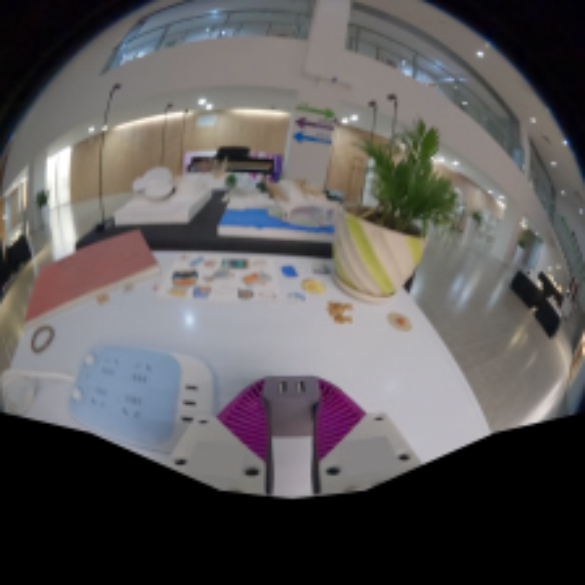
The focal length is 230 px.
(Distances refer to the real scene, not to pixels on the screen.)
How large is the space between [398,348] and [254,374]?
22.3cm

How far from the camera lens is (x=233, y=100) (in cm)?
297.2

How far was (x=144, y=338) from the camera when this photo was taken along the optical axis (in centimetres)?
26.7

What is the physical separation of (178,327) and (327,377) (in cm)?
21.6

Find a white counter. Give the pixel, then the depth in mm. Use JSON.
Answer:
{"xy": [262, 340], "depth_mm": 307}

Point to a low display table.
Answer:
[249, 189]

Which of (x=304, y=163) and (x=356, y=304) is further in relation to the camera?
(x=304, y=163)

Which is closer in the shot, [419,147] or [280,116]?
[419,147]

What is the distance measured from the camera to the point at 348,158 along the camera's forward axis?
483.4 cm

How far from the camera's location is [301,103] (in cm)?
244.6

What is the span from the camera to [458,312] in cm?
200.2

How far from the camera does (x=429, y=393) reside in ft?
0.835

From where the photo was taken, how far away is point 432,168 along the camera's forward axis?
1.020 feet

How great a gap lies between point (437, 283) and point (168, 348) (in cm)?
299.0

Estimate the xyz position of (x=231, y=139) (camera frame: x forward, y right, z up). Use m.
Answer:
(4.255, -1.415, 3.480)

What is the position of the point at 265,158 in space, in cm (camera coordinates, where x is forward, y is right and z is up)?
(319.5, -44.3, 213.2)

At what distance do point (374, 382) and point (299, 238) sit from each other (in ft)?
1.574

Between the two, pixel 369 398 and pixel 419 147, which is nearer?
pixel 369 398

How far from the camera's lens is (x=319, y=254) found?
25.05 inches
